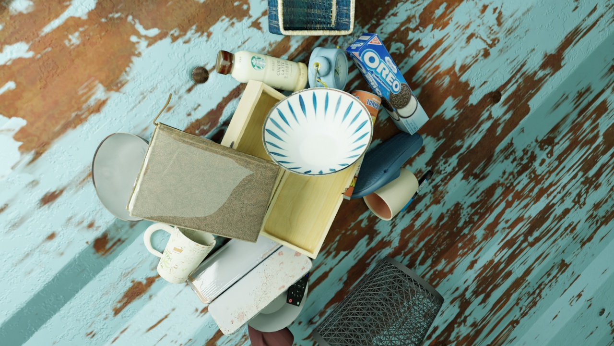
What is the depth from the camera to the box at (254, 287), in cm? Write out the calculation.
Edges: (192, 288), (306, 288)
Physical span across the view ≈ 22.5 cm
Apparent span = 306 - 192 = 114 px
Focal length ≈ 440 px
Distance from the camera = focal length × physical span / apparent span = 440 × 22.5 / 114 = 86.8 cm
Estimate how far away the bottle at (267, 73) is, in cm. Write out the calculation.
Edges: (216, 61), (307, 78)
Physical span across the view ≈ 16.7 cm
Apparent span = √((307 - 216)² + (78 - 61)²) = 93 px
Distance from the camera = focal length × physical span / apparent span = 440 × 16.7 / 93 = 79.0 cm
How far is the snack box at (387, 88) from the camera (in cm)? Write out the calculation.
Edges: (358, 37), (419, 129)
Physical span across the view ≈ 22.4 cm
Apparent span = √((419 - 358)² + (129 - 37)²) = 110 px
Distance from the camera = focal length × physical span / apparent span = 440 × 22.4 / 110 = 89.6 cm
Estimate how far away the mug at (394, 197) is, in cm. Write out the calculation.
Edges: (371, 212), (416, 178)
Physical span across the view ≈ 12.5 cm
Apparent span = √((416 - 371)² + (212 - 178)²) = 56 px
Distance from the camera = focal length × physical span / apparent span = 440 × 12.5 / 56 = 98.2 cm
